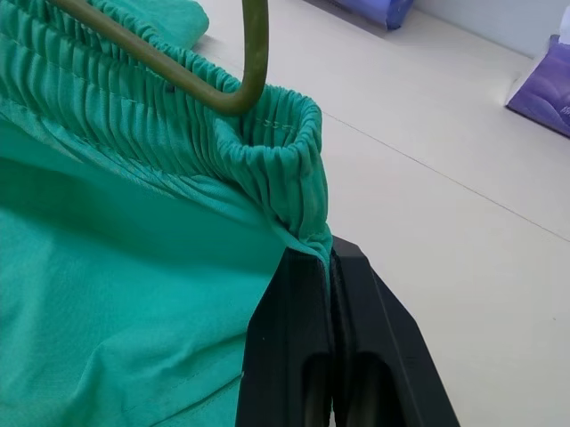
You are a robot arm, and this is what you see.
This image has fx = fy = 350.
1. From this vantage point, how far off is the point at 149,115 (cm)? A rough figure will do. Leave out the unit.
8
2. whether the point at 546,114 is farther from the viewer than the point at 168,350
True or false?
True
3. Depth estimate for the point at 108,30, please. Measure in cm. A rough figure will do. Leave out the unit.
7
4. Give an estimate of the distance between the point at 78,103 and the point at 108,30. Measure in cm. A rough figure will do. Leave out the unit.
2
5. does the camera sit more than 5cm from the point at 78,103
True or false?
True
